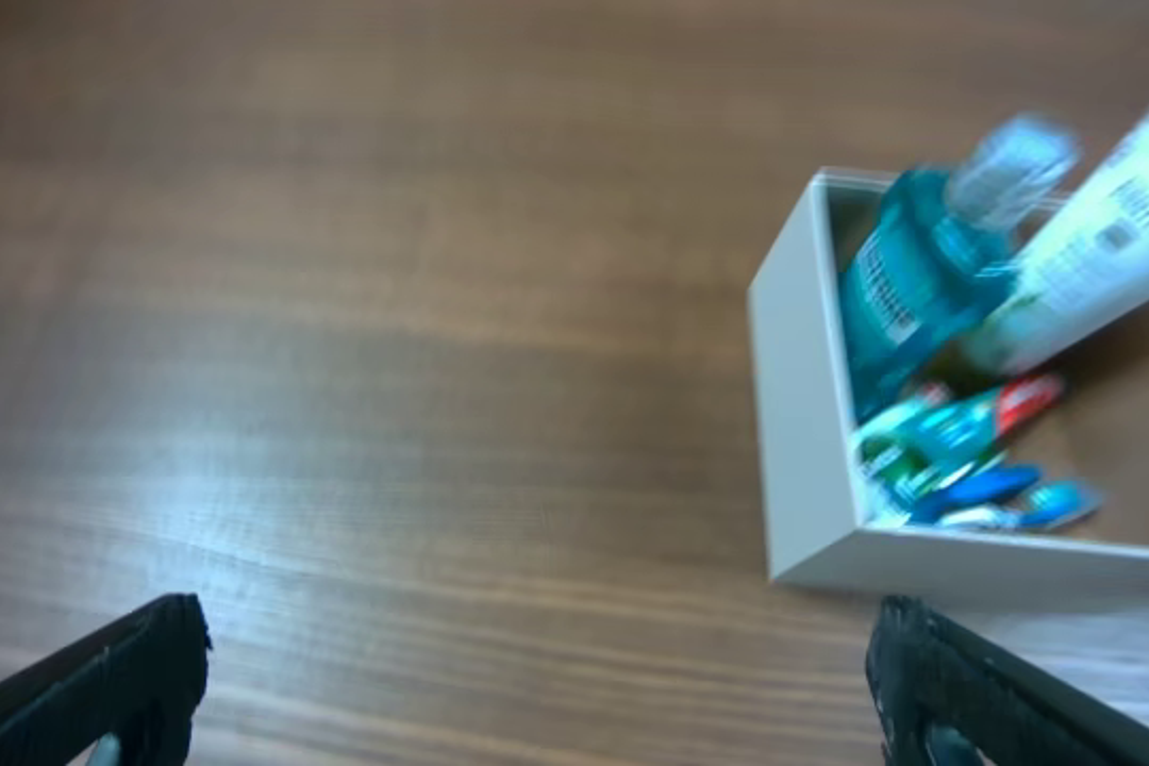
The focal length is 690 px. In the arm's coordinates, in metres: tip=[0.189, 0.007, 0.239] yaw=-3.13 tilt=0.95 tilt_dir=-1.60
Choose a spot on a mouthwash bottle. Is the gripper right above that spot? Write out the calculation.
Mouthwash bottle: at (930, 275)
Spot straight below the gripper: (508, 716)
Offset right in the picture ~ 0.179 m
Offset up in the picture ~ 0.170 m
Picture right, in the arm's axes = (cos(yaw), sin(yaw)) = (cos(-3.13), sin(-3.13)) = (-1.000, -0.012)
Picture up, in the arm's axes = (-sin(yaw), cos(yaw)) = (0.012, -1.000)
Move = offset right * picture right + offset up * picture up = 0.179 * (-1.000, -0.012) + 0.170 * (0.012, -1.000) = (-0.177, -0.172) m
Target = tip + move = (0.189, 0.007) + (-0.177, -0.172) = (0.012, -0.165) m
Length of the move = sqrt((-0.177)**2 + (-0.172)**2) = 0.247 m
Lined up (within 0.02 m)? 0.247 >= 0.02, so no
